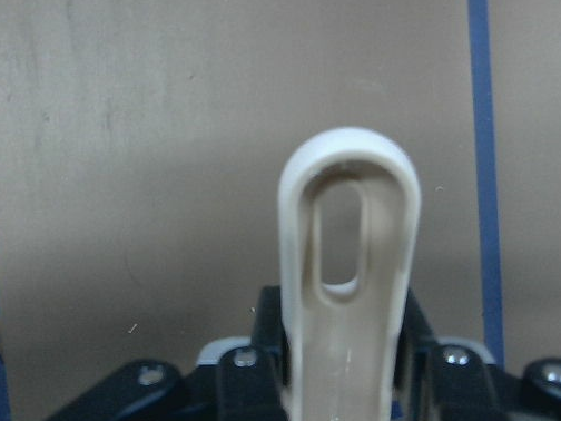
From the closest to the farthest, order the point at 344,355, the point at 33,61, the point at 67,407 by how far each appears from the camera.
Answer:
the point at 67,407, the point at 344,355, the point at 33,61

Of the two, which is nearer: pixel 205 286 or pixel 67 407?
pixel 67 407

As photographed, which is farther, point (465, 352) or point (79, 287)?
point (79, 287)

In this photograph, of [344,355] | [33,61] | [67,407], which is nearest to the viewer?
[67,407]

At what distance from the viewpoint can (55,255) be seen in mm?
238

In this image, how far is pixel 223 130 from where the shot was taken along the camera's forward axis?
23.8cm

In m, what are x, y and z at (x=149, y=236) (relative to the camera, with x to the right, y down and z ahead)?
(-0.060, 0.012, 0.239)

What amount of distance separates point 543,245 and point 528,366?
0.519 feet

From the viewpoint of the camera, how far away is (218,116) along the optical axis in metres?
0.24

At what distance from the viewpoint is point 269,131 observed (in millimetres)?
239

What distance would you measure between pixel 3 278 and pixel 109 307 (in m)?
0.05

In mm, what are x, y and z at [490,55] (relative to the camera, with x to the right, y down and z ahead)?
(100, -74, 241)

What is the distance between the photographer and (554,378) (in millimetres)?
103

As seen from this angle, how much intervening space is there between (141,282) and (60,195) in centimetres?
5.4

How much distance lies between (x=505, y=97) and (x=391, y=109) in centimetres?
5.6

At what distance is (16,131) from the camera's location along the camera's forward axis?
9.24 inches

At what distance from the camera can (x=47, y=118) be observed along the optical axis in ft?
0.77

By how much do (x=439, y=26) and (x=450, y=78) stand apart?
0.99 inches

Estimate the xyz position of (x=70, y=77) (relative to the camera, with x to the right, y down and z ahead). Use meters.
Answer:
(-0.095, -0.060, 0.234)

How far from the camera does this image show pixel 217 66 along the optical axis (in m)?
0.24

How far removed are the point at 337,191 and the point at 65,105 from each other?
13.0 cm

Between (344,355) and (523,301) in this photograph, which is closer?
(344,355)

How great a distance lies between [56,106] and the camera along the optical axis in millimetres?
235
